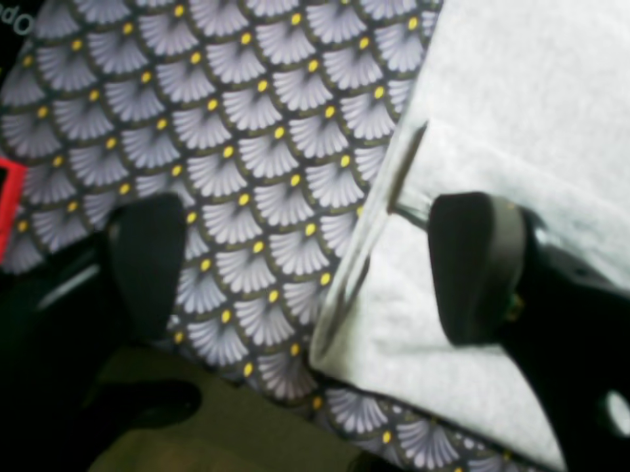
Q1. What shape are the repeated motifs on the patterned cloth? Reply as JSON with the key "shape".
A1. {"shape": "fan"}

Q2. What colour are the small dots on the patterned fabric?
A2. The small dots are yellow.

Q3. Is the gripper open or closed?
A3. It is open

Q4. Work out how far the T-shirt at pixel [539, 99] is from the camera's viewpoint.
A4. 187 mm.

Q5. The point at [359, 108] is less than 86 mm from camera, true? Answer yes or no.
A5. No.

